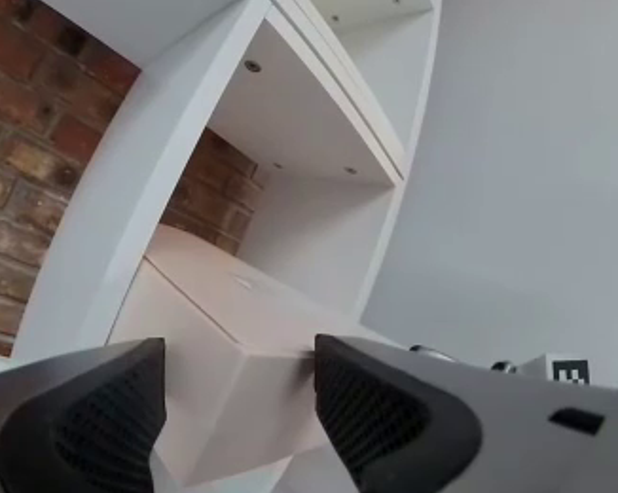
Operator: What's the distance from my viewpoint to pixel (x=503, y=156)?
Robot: ~59.0 cm.
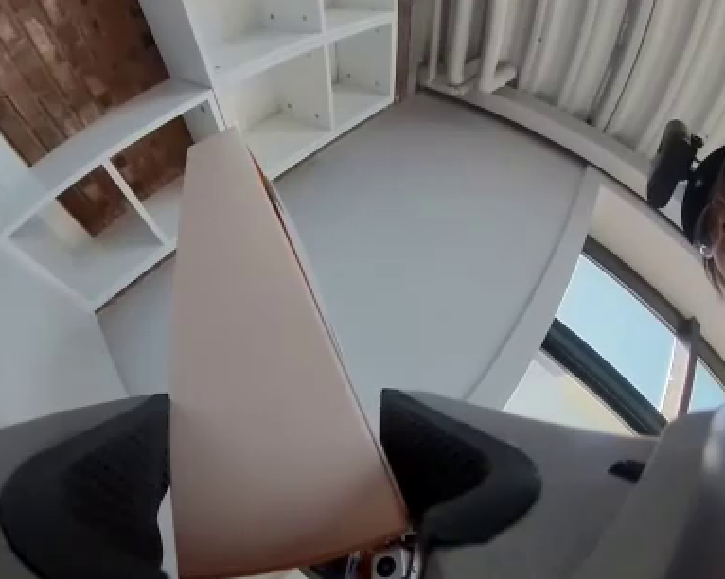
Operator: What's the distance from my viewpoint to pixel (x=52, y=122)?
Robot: ~34.1 cm.
